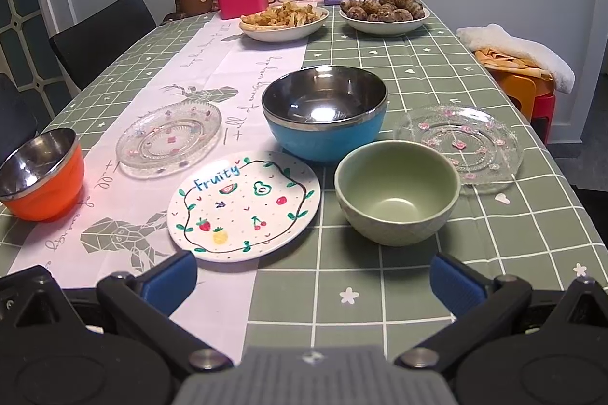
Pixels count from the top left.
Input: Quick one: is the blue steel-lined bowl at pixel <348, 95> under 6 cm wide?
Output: no
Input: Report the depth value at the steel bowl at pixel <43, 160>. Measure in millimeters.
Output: 376 mm
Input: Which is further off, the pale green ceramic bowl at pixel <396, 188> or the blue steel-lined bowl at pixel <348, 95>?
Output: the blue steel-lined bowl
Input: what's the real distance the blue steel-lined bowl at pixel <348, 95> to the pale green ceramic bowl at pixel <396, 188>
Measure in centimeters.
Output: 13.3 cm
